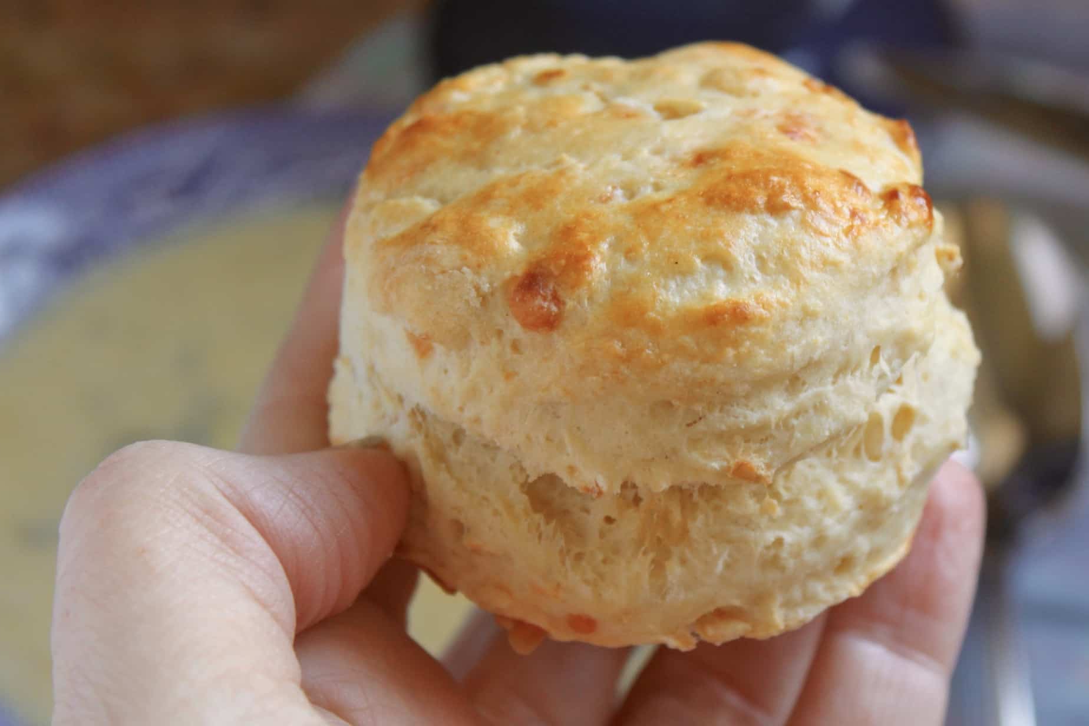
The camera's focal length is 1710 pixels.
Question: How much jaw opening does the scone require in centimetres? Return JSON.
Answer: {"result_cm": 6.2}

